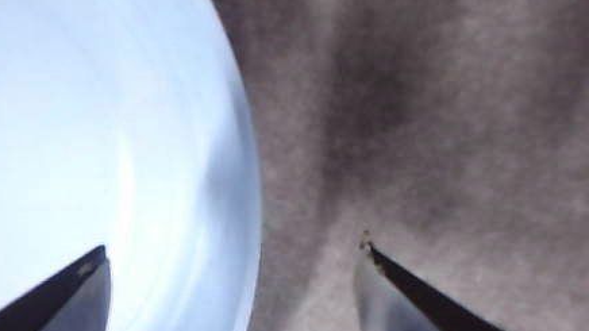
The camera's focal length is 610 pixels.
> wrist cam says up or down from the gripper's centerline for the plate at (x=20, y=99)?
Go up to aim at the plate.
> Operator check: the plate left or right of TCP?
Left, judging by the image.
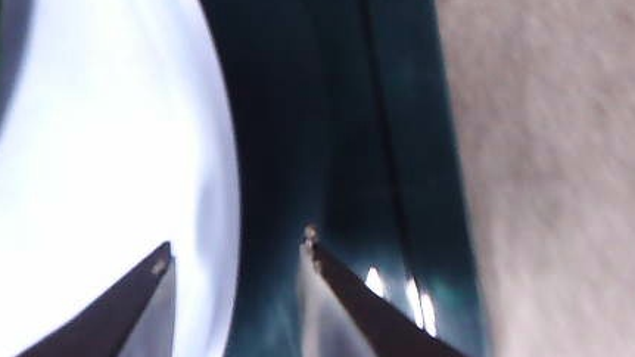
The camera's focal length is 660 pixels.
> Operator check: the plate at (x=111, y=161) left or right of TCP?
Left, judging by the image.
